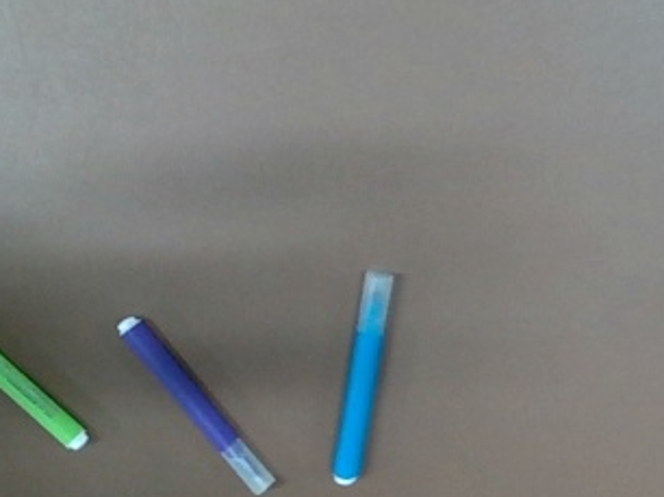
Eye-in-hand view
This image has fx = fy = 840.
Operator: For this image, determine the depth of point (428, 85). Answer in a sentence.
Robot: It's roughly 44.9cm from the lens.
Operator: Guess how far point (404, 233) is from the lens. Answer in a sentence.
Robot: That's 46.8cm.
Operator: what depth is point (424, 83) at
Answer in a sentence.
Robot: I'd say 44.9cm.
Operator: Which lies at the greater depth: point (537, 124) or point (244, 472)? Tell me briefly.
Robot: Looks like point (244, 472).
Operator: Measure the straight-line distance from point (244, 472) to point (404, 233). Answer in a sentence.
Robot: My estimate is 17.7cm.
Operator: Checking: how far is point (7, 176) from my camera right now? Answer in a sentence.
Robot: I'd estimate 51.7cm.
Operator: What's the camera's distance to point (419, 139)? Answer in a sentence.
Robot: The depth is 45.5cm.
